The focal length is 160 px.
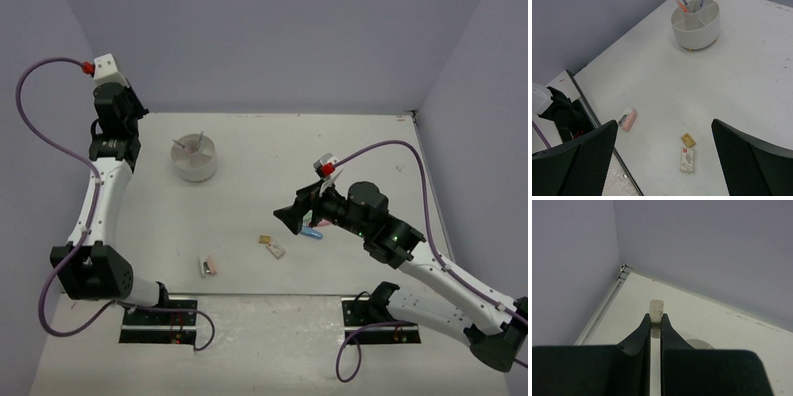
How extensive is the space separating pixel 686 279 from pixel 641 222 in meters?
0.235

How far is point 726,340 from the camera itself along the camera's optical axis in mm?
503

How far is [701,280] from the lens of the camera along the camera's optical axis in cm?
53.7

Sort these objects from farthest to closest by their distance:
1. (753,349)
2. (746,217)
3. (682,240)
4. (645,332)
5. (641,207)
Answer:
(753,349)
(682,240)
(641,207)
(746,217)
(645,332)

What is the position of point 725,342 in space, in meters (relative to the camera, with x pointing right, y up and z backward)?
(0.190, -0.136, -0.500)

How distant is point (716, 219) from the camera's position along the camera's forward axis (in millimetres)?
356

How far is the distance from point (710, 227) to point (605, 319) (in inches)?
15.28

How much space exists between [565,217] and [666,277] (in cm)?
35.8

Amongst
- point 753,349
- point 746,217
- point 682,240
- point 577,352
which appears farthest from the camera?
point 753,349

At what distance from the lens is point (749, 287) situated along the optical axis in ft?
1.616

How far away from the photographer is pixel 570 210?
0.956 ft

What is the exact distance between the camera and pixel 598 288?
49.9 centimetres

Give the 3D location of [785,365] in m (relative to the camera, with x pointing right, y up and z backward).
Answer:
(0.373, -0.205, -0.489)

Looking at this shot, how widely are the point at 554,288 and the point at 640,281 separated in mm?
287

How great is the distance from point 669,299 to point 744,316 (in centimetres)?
27.3

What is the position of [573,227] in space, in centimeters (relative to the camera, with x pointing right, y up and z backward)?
(-18.3, 14.2, -31.4)

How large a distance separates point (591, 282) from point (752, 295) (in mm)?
499

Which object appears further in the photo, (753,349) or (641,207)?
(753,349)

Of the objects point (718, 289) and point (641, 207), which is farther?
point (718, 289)

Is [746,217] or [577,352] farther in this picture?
[746,217]

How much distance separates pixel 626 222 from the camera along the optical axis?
1.457 ft

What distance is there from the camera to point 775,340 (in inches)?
20.75

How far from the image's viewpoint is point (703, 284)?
55.3 centimetres
